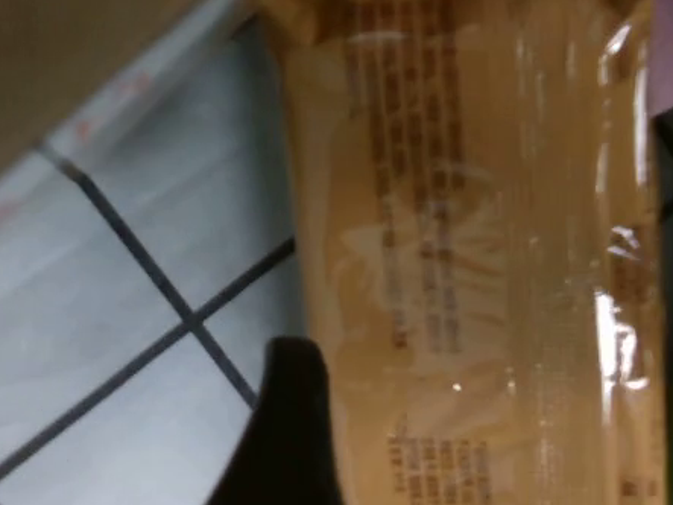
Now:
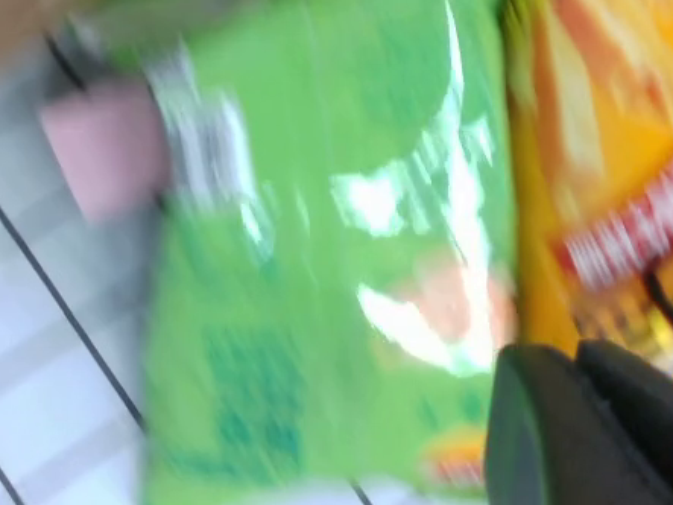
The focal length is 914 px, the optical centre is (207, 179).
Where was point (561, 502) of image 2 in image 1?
on the gripper
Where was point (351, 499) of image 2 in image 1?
out of view
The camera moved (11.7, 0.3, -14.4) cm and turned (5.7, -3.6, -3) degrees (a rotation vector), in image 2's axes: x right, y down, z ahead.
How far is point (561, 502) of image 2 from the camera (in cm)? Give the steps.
In image 1: it moves with the camera, so can't triangulate
Depth ~ 7.7 cm
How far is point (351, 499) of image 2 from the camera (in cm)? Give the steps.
In image 1: out of view, so can't triangulate
Depth ~ 31.2 cm
